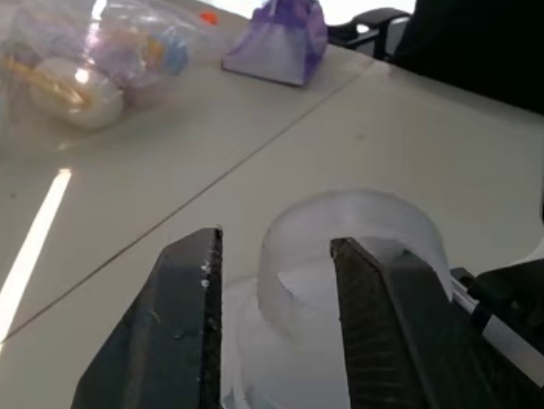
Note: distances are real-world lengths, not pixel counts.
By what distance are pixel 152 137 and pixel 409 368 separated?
18.71 inches

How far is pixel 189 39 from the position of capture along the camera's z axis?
24.97 inches

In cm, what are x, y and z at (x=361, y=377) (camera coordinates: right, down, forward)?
(1.2, 2.4, 8.4)

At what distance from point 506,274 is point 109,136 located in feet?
1.345

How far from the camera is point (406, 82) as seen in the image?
2.349 ft

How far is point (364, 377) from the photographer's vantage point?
82mm

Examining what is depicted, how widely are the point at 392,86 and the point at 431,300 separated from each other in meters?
0.645

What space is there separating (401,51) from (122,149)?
398mm

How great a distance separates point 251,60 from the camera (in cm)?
64.4

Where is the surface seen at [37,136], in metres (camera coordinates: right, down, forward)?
(-0.189, -0.055, 0.473)

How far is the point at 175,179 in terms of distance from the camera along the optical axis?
47.9 cm

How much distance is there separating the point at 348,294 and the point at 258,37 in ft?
1.888

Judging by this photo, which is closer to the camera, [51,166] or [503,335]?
[503,335]

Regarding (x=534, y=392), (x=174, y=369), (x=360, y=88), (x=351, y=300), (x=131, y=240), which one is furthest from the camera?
(x=360, y=88)

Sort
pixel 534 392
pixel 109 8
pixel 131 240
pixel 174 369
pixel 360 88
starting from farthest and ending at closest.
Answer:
pixel 360 88, pixel 109 8, pixel 131 240, pixel 534 392, pixel 174 369

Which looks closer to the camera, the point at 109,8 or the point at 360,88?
the point at 109,8

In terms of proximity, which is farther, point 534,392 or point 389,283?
point 534,392

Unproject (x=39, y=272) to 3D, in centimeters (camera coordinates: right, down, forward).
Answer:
(-14.7, 4.4, 37.1)

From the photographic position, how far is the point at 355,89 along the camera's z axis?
2.199 feet

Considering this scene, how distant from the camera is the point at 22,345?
0.326 meters

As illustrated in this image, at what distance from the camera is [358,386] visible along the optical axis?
0.084 meters

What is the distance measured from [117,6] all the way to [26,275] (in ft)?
0.920

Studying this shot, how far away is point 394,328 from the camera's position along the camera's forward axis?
0.242 feet
